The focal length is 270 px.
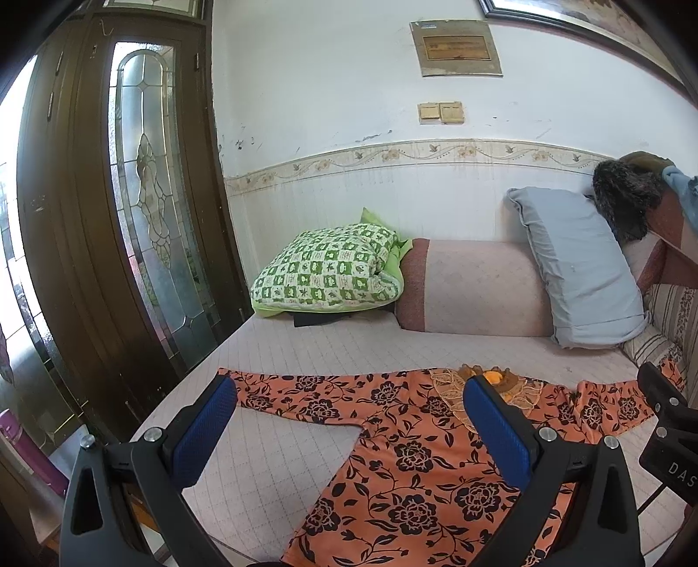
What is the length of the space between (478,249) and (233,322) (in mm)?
1157

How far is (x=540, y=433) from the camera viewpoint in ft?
0.201

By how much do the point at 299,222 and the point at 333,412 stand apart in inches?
34.84

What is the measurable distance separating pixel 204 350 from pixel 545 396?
1.286 meters

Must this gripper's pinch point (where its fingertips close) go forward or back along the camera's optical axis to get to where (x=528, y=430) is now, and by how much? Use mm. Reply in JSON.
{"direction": "back", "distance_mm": 66}

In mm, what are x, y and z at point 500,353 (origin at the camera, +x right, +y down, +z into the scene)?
(404, 141, 622)

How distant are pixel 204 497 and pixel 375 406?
1.256 feet

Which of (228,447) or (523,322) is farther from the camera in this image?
(523,322)

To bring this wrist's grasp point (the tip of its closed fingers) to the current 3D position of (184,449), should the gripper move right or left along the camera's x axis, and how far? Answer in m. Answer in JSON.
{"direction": "left", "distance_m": 0.050}

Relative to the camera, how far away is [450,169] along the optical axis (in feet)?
2.737

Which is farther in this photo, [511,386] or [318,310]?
[318,310]

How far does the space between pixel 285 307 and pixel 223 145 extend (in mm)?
890

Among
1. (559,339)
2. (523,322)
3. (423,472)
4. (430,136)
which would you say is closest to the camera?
(423,472)

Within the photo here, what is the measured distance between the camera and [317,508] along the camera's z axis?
0.318 meters

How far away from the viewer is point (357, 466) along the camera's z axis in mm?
390

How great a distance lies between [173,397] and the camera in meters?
0.578

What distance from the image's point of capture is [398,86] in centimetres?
75.1

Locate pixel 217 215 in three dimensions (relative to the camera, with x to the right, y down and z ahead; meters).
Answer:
(-0.609, -0.399, 1.106)

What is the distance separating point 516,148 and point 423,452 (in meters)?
0.972

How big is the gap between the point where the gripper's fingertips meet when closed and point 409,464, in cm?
36.0

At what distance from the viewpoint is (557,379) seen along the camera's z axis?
0.485m

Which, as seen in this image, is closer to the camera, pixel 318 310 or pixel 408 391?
pixel 408 391

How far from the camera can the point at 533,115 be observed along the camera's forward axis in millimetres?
613

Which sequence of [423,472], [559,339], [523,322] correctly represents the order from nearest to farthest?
[423,472]
[559,339]
[523,322]

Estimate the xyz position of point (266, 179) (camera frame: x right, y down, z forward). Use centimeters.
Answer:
(-37.8, -55.7, 111.1)

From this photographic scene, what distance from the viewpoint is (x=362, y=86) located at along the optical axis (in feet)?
2.603

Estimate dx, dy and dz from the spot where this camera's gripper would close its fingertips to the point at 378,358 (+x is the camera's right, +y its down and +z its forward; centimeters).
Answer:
(7.8, 11.4, 54.8)
